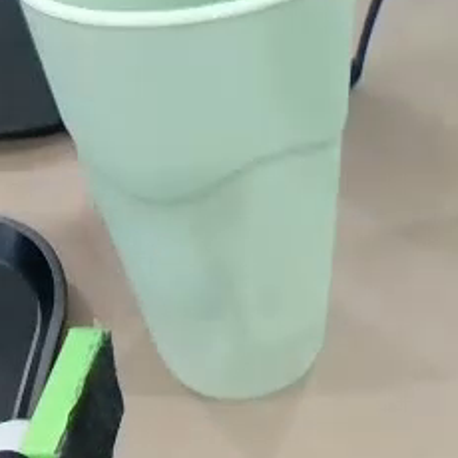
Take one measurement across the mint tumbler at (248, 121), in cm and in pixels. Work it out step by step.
Actual size ≈ 7.2 cm
Edge pixels: (89, 181), (350, 84)
Size in pixels = √((350 − 89)² + (181 − 84)²) = 278 px
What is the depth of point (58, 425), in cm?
10.1
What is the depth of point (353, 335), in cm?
26.7
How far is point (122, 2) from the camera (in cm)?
20.7
